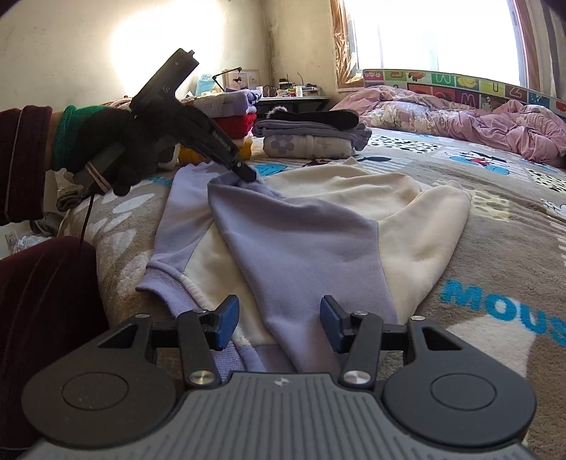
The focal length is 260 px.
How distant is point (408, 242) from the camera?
0.660 feet

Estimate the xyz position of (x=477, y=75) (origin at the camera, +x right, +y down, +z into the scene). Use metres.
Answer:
(1.321, -1.092, 1.118)

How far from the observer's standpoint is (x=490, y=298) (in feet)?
0.484

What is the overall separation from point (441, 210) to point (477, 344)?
6.74 inches

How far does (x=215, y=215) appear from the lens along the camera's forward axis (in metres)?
0.259

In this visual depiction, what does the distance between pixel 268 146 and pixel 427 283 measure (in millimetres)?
529

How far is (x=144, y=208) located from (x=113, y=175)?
135 mm

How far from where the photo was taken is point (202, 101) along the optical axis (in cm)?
53.8

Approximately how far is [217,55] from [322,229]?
227.9cm

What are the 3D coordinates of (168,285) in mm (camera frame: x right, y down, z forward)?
(-88, 37, 194)

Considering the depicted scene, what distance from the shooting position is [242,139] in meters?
0.604

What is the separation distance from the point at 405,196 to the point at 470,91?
1.619 m

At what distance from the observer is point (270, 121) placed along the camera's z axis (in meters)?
0.593

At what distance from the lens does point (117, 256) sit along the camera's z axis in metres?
0.260

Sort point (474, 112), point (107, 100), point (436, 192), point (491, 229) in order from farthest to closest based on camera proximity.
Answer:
point (107, 100) → point (474, 112) → point (436, 192) → point (491, 229)

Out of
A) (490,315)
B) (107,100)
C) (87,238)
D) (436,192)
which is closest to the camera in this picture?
(490,315)

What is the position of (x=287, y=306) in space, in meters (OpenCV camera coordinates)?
(0.005, 0.043, 0.162)

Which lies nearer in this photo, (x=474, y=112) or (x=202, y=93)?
(x=474, y=112)

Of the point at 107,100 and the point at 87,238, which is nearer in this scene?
the point at 87,238

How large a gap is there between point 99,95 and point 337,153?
1.706 metres

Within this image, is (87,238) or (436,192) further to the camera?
(87,238)

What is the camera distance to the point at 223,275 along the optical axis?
205 mm

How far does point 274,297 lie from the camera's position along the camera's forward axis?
0.168m
